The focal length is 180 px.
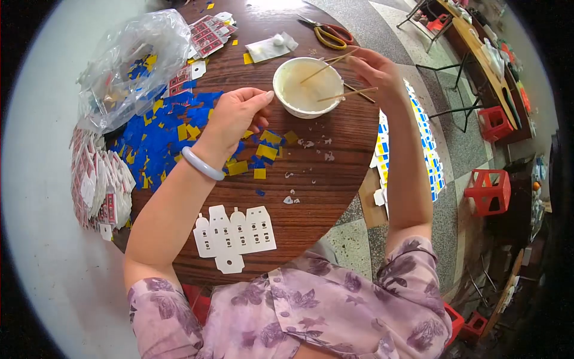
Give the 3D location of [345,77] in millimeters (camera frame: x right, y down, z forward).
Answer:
(131, -208, 333)

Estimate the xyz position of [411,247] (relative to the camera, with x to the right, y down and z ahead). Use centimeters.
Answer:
(20.7, 11.5, 22.7)

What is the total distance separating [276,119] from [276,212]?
0.558ft

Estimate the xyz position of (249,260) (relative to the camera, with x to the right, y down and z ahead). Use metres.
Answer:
(-0.063, 0.156, 0.312)

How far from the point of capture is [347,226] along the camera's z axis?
3.316 feet

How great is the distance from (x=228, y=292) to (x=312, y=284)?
0.471 feet

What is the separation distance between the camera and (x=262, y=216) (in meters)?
0.32

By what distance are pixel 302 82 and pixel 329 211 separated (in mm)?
251

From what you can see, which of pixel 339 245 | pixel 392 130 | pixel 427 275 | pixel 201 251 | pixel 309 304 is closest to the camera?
pixel 427 275

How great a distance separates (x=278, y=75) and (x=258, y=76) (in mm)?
94

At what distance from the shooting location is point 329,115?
33.9 centimetres

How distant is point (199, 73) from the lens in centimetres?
34.6

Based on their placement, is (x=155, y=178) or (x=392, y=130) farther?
(x=155, y=178)

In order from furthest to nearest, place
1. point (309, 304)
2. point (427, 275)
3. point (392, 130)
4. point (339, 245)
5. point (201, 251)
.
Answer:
point (339, 245), point (201, 251), point (392, 130), point (309, 304), point (427, 275)

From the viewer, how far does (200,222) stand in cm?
31.5

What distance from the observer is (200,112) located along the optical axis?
1.109 feet

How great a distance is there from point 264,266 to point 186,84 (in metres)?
0.42

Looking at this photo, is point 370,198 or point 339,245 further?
point 339,245

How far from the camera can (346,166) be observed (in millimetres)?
329

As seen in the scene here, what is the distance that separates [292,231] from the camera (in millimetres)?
316

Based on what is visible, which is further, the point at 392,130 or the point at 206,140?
the point at 392,130

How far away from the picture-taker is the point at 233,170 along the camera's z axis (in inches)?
12.81

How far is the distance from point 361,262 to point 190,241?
103.4 cm
